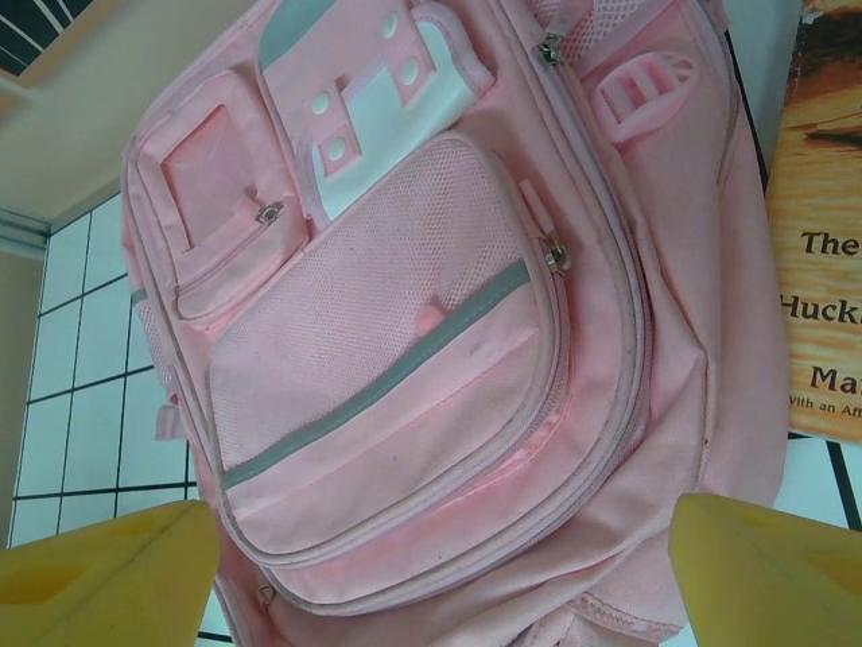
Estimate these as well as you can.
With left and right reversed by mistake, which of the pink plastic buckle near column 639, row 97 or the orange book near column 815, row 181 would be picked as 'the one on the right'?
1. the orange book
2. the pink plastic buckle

2

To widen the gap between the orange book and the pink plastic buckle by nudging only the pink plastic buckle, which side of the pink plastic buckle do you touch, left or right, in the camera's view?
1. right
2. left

1

